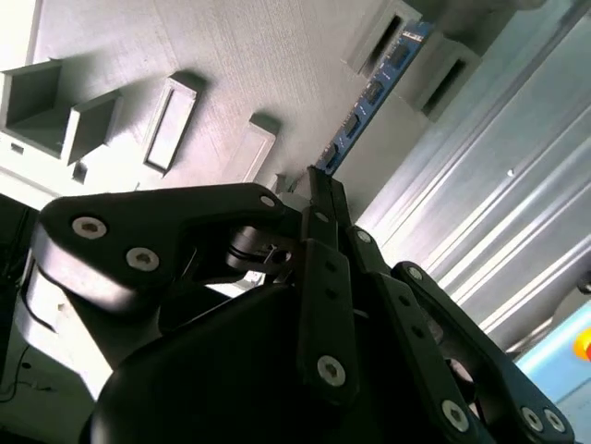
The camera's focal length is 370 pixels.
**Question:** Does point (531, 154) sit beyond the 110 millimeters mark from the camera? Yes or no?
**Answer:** Yes.

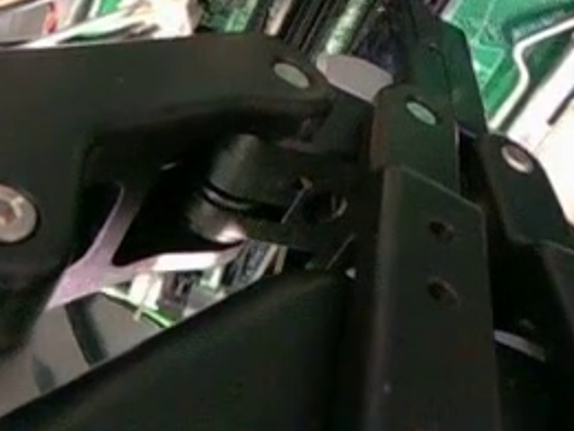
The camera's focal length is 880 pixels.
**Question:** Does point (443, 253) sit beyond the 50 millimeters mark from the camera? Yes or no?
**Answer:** Yes.

